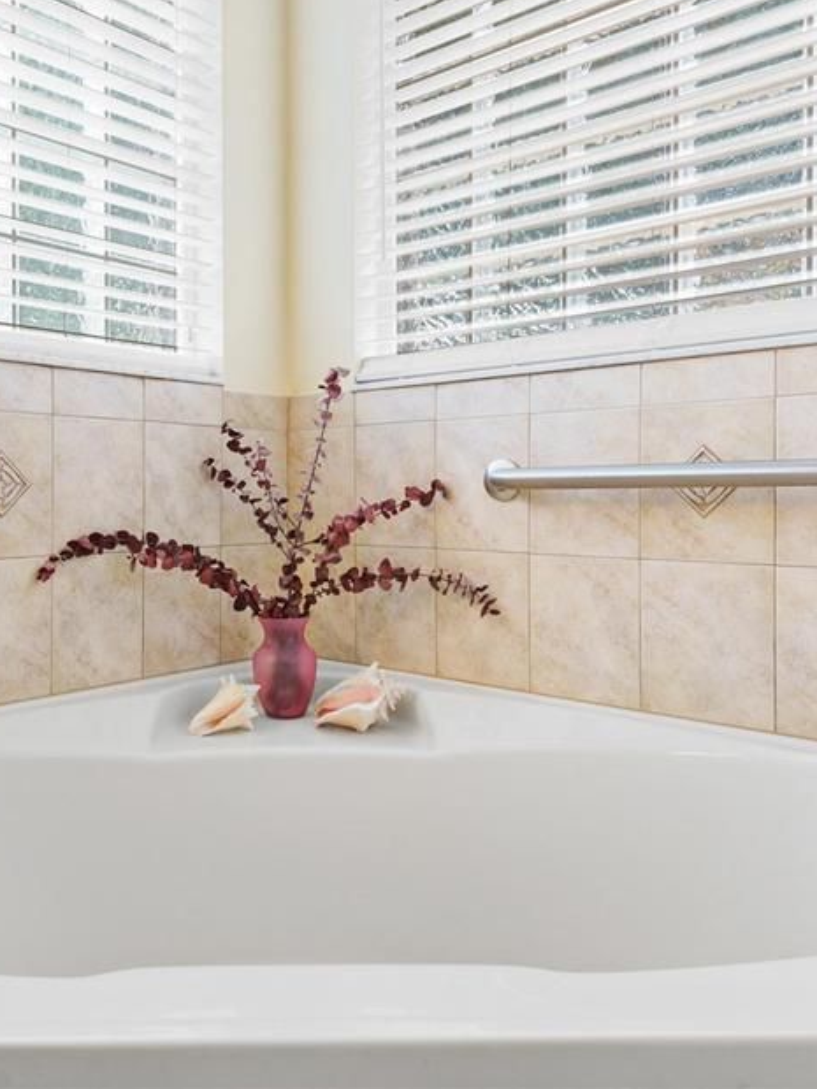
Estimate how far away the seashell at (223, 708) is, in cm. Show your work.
Endpoints: (191, 718), (257, 718)
Real size ≈ 10.1 cm
Size in the image = 257 - 191 = 66 px
Focal length ≈ 940 px
Distance from the camera = focal length * real size / size in the image = 940 * 10.1 / 66 = 143.8 cm
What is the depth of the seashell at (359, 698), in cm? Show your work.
Endpoints: (316, 725), (398, 683)
Real size ≈ 14.3 cm
Size in the image = sqrt((398 - 316)^2 + (725 - 683)^2) = 92 px
Distance from the camera = focal length * real size / size in the image = 940 * 14.3 / 92 = 146.1 cm
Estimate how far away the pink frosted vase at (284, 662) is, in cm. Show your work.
Endpoints: (284, 617), (284, 719)
Real size ≈ 16.6 cm
Size in the image = 719 - 617 = 102 px
Distance from the camera = focal length * real size / size in the image = 940 * 16.6 / 102 = 153.0 cm
